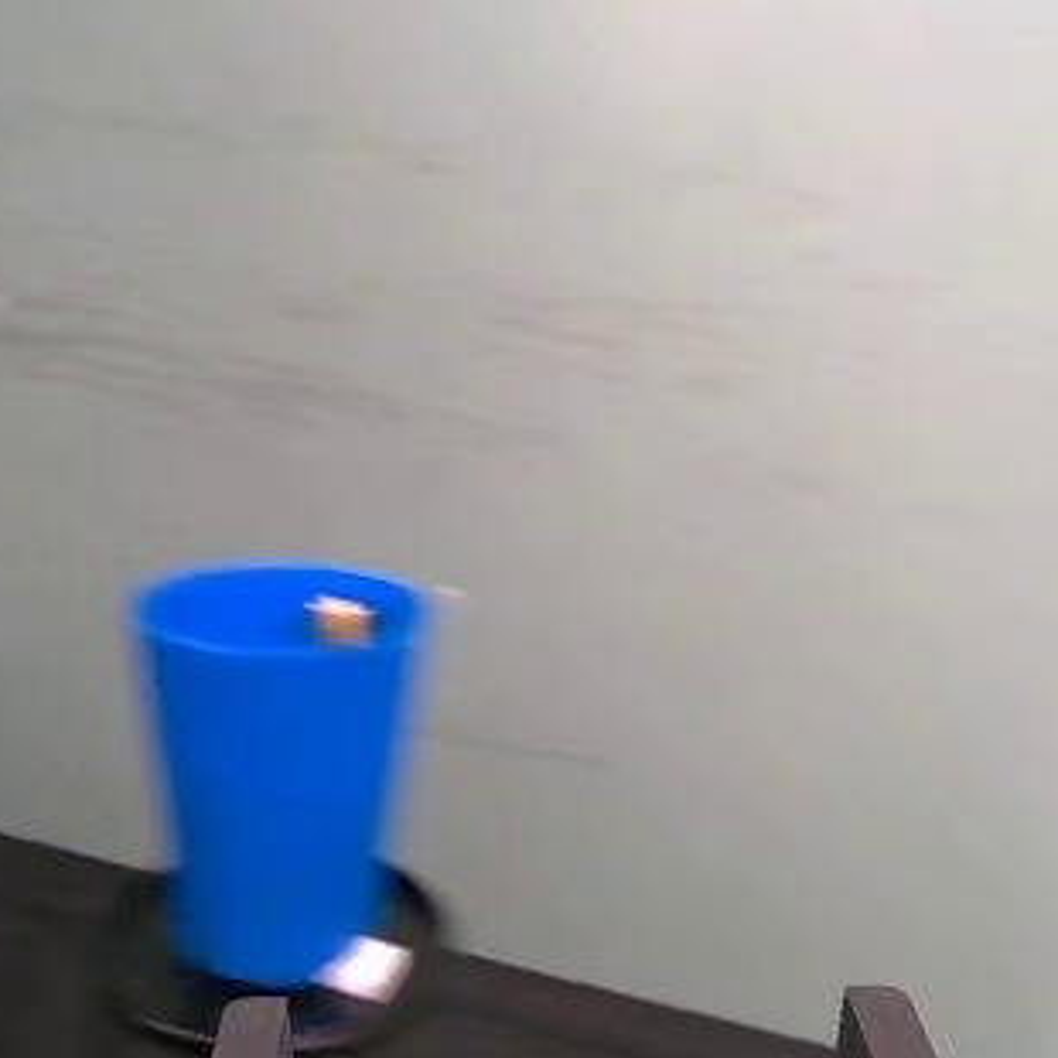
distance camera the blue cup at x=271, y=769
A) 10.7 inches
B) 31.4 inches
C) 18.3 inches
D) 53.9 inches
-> A
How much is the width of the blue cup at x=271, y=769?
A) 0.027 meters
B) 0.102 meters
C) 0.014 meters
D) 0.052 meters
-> D
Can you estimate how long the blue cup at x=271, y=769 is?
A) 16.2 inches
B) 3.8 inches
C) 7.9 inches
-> B
